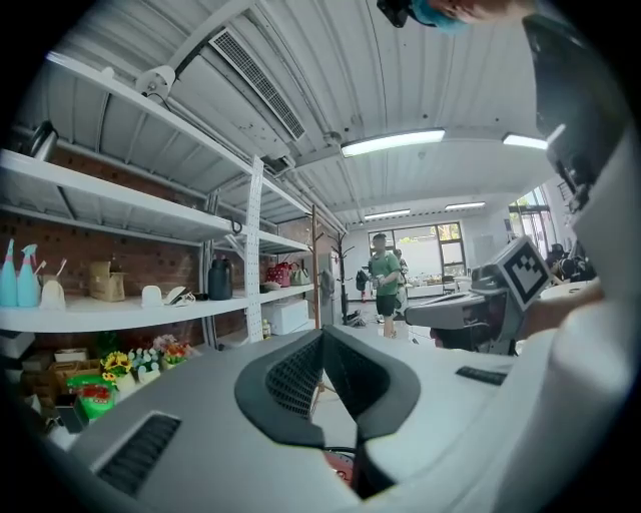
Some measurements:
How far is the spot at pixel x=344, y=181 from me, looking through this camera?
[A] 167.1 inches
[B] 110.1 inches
[B] 110.1 inches
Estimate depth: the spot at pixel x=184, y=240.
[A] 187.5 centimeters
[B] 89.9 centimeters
[B] 89.9 centimeters
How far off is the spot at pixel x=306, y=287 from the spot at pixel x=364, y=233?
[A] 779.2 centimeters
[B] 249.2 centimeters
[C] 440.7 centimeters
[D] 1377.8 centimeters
[C] 440.7 centimeters
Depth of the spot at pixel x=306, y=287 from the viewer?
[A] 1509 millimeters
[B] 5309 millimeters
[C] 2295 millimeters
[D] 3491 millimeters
[A] 1509 millimeters
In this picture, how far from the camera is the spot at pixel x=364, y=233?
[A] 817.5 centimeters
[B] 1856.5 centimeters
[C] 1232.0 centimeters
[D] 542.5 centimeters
[D] 542.5 centimeters
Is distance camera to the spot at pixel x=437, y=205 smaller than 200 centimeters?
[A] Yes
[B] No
[B] No
